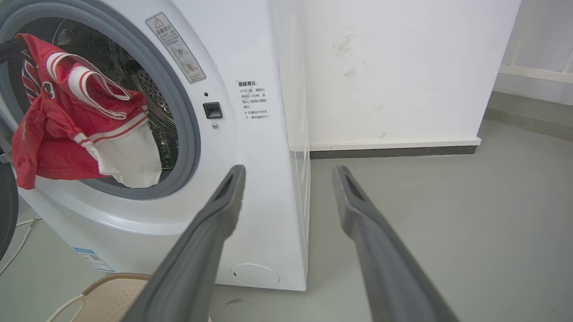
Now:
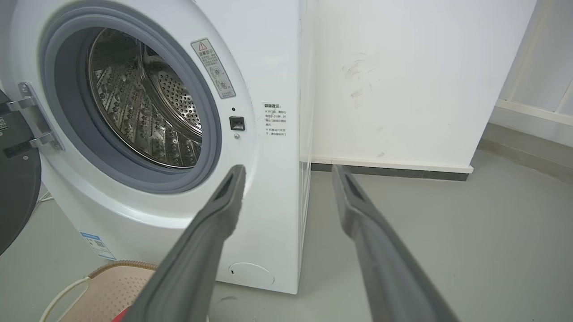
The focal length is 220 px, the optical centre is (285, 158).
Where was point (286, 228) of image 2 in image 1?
[284, 223]
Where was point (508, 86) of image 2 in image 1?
[510, 49]
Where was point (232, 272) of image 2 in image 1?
[234, 274]
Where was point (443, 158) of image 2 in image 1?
[449, 131]
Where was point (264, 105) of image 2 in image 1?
[238, 84]
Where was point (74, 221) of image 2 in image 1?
[65, 237]
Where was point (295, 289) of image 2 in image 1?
[303, 286]
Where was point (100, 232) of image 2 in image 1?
[93, 245]
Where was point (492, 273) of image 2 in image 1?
[512, 248]
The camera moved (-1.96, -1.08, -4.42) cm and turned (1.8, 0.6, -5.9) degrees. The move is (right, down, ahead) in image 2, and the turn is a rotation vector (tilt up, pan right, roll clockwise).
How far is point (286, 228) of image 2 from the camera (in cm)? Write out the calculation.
Same point in image 1: (284, 223)
Lens distortion: small
Without the rotation = (284, 223) rotated by (-1.8, -0.6, 5.9) degrees = (275, 230)
Parallax in x = 275 - 286 = -11 px
Pixels from centre = 275 - 285 = -10 px
Depth = (focal length * move right - pixels from centre * move ahead) / parallax = (220 * (-1.96) - (-10) * (-4.42)) / (-11) = (-431.2 - 44.2) / (-11) = -475.4 / (-11) = 43.2 cm
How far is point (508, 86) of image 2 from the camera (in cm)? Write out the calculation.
Same point in image 1: (510, 49)
Lens distortion: too large to triangulate
Depth ~ 101.9 cm
